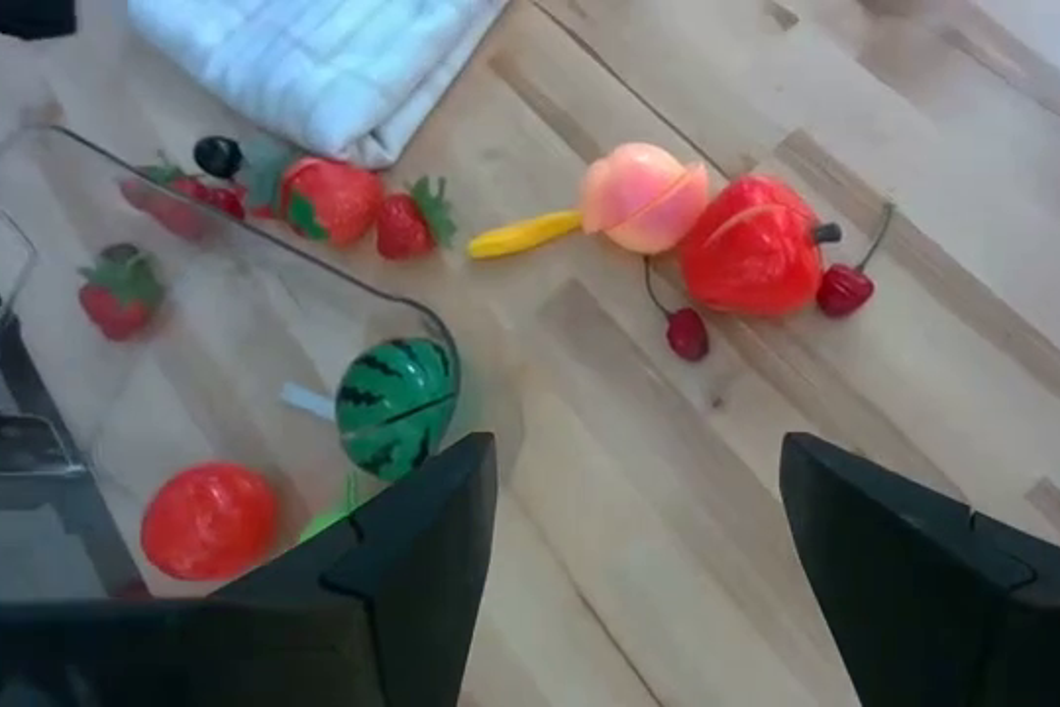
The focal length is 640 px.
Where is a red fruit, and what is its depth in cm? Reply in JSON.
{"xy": [688, 332], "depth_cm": 28.8}
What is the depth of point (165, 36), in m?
0.38
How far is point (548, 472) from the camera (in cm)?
30.2
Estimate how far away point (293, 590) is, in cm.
5.7
